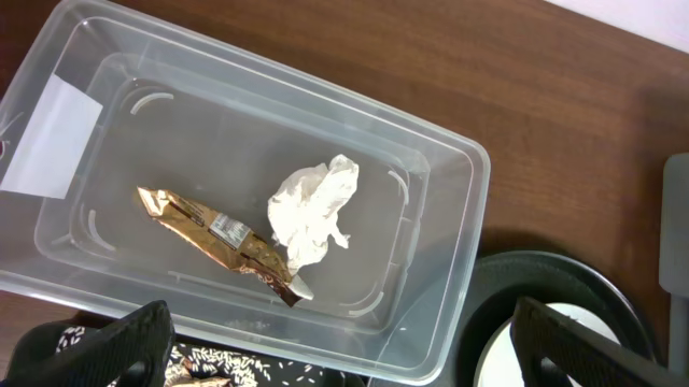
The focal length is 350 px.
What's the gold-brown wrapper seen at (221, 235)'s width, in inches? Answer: 1.4
